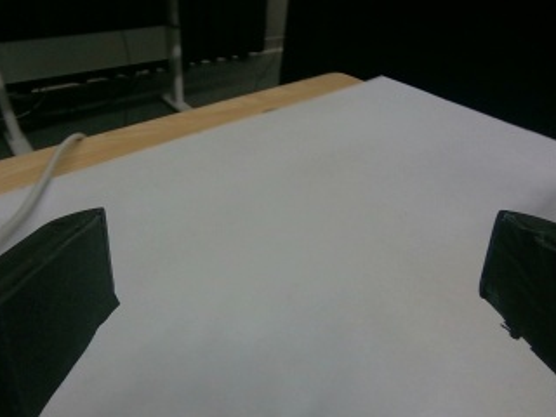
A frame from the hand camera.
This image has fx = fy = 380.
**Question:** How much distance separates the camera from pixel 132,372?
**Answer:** 0.22 m

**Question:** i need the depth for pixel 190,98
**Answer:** 1.92 m

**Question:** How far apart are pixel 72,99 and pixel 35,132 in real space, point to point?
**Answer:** 0.32 m

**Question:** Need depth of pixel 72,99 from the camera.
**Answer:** 1.75 m

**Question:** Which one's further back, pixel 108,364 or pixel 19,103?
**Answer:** Pixel 19,103

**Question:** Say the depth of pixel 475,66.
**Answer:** 0.92 m

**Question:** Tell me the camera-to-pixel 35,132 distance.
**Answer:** 1.50 m

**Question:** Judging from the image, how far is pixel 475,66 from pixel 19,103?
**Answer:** 1.80 m

